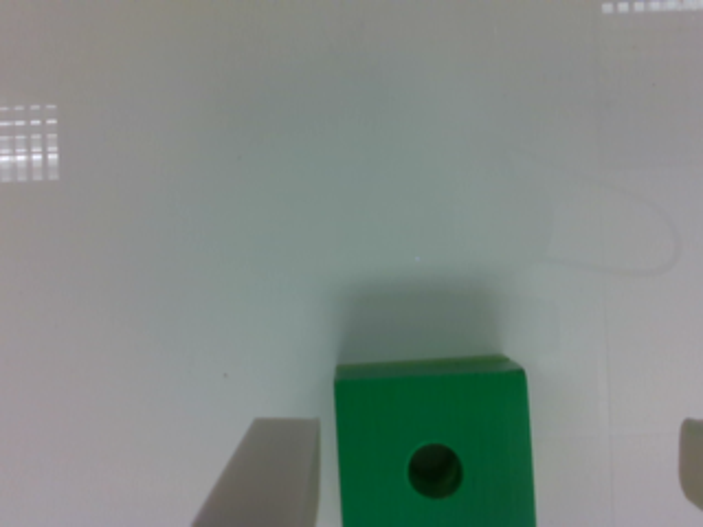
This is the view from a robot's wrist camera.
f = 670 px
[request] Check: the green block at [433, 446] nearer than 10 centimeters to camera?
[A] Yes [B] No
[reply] B
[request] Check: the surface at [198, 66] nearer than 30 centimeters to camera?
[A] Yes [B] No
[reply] A
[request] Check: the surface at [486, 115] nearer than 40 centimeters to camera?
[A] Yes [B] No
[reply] A
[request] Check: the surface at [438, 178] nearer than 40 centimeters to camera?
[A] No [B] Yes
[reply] B
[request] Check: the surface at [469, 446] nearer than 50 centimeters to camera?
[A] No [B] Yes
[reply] B
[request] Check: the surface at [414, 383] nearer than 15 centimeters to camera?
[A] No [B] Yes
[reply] A
